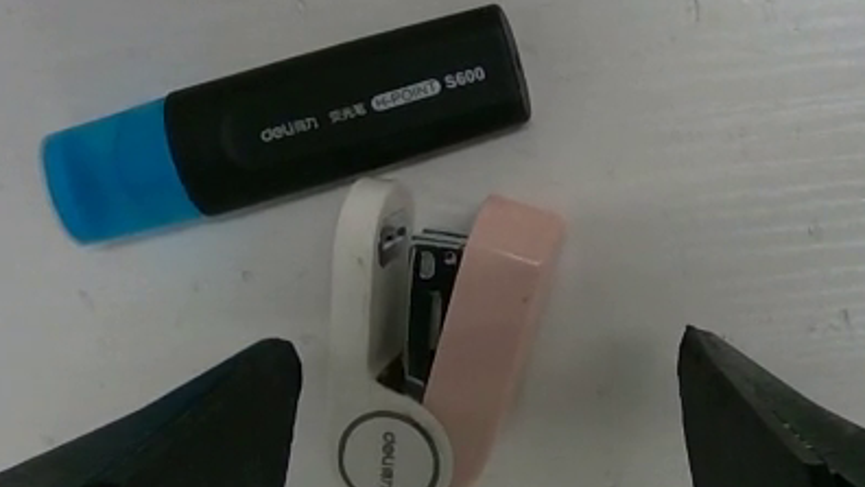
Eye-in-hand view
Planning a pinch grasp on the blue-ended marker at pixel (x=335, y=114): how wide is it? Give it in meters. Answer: Maybe 0.025 meters.
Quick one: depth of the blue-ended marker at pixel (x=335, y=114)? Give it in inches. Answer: Maybe 6.7 inches.
